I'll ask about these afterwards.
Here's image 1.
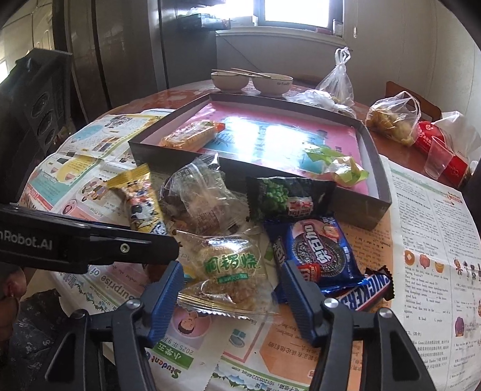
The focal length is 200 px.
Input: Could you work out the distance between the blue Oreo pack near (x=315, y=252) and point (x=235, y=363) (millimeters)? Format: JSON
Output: {"result_mm": 93}
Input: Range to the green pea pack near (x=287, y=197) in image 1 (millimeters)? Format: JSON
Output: {"result_mm": 148}
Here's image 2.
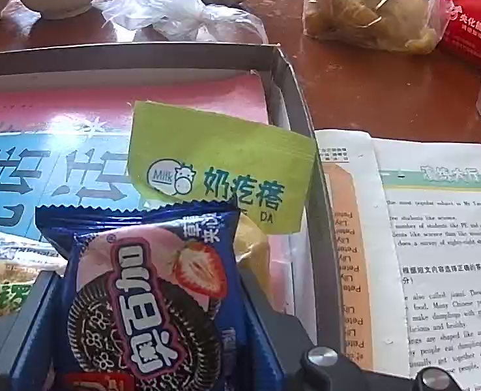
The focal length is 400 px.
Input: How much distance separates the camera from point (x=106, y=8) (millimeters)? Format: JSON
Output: {"result_mm": 399}
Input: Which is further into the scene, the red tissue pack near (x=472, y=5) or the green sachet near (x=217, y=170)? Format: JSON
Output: {"result": "red tissue pack"}
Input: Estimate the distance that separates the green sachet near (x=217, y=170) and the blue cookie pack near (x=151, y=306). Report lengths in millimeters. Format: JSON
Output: {"result_mm": 67}
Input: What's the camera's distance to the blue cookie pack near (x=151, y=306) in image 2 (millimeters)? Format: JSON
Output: {"result_mm": 97}
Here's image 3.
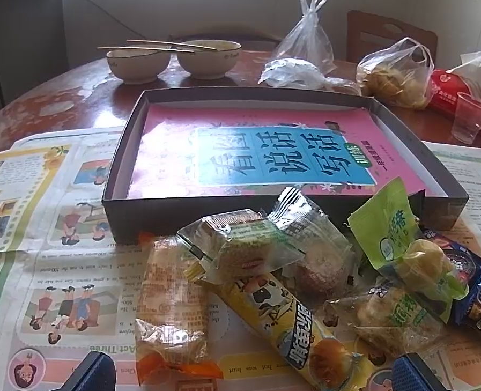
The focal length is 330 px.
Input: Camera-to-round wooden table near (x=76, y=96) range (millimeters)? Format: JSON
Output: {"result_mm": 502}
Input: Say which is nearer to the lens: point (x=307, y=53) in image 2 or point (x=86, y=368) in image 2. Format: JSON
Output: {"result": "point (x=86, y=368) in image 2"}
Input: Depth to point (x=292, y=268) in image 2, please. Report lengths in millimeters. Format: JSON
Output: {"result_mm": 163}
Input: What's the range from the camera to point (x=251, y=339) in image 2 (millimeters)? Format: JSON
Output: {"result_mm": 94}
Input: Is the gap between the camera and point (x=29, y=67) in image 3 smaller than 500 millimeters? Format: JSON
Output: {"result": false}
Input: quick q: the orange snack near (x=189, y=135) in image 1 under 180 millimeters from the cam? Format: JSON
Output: {"result": false}
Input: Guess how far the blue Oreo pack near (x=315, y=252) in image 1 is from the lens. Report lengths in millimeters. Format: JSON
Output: {"result_mm": 128}
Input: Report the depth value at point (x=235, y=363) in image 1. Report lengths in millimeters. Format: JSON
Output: {"result_mm": 91}
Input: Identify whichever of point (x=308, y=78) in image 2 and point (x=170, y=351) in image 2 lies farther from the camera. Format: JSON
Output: {"result": "point (x=308, y=78) in image 2"}
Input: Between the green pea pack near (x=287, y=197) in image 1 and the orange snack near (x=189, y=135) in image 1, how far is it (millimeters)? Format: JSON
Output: {"result_mm": 145}
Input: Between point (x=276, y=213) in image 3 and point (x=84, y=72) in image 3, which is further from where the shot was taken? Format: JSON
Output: {"result": "point (x=84, y=72) in image 3"}
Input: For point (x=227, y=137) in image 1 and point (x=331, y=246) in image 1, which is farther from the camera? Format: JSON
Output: {"result": "point (x=227, y=137) in image 1"}
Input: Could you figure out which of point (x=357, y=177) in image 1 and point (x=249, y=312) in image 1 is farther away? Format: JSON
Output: {"result": "point (x=357, y=177) in image 1"}
